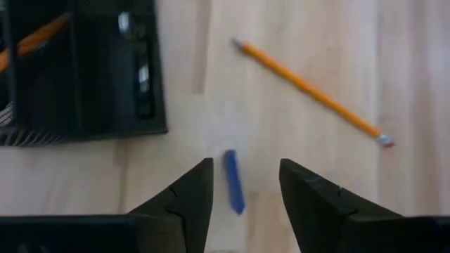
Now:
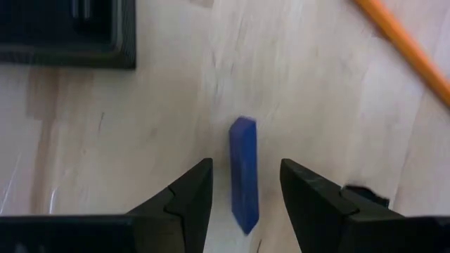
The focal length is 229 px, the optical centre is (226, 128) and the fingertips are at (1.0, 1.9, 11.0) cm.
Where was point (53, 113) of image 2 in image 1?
[126, 163]
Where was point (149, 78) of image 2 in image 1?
[175, 137]
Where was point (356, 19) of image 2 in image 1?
[285, 84]
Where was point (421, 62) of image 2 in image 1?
[330, 102]
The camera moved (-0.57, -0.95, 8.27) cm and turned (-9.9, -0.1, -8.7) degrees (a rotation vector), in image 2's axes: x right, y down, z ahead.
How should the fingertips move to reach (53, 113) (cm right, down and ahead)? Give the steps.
Same point in image 1: (126, 163)
Lens distortion: small
Corrected for the turn = (126, 163) rotated by (9.9, 0.1, 8.7) degrees = (126, 108)
Parallax in x = 126 - 53 = 73 px
Pixels from centre = 126 - 226 = -100 px
Depth = (focal length × move right - pixels from centre × move ahead) / parallax = (229 × (-0.57) - (-100) × 8.27) / 73 = (-130.53 - (-827)) / 73 = 696.47 / 73 = 9.5 cm
Right of the camera ≈ -7.4 cm
Down from the camera ≈ -0.6 cm
Offset = (right, down, depth) - fingertips = (-7.4, -0.6, 9.5) - (1.0, 1.9, 11.0) = (-8.4, -2.5, -1.5) cm
Is that point where the fingertips would close? no
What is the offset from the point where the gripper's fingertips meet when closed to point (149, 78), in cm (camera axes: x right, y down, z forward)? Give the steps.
Same point in image 1: (175, 137)
Lens distortion: small
Corrected for the turn = (175, 137) rotated by (9.9, 0.1, 8.7) degrees = (177, 89)
Parallax in x = 177 - 149 = 28 px
Pixels from centre = 177 - 226 = -49 px
Depth = (focal length × move right - pixels from centre × move ahead) / parallax = (229 × (-0.57) - (-49) × 8.27) / 28 = (-130.53 - (-405.23)) / 28 = 274.7 / 28 = 9.8 cm
Right of the camera = (x - centre x) × depth / focal length = (149 - 226) × 9.8 / 229 = -3.3 cm
Down from the camera = (y - centre y) × depth / focal length = (78 - 128) × 9.8 / 229 = -2.1 cm
Offset = (right, down, depth) - fingertips = (-3.3, -2.1, 9.8) - (1.0, 1.9, 11.0) = (-4.3, -4.0, -1.2) cm
Is that point where the fingertips would close? no
